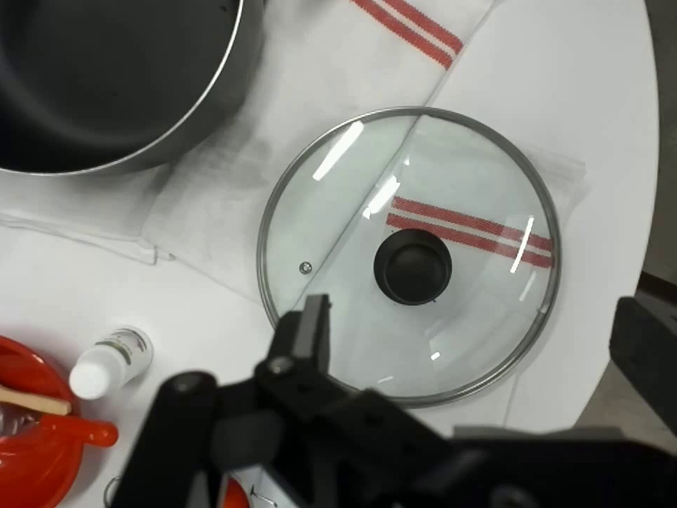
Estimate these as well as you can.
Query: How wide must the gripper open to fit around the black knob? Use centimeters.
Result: 5.6
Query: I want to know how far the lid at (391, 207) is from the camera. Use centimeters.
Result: 42.5
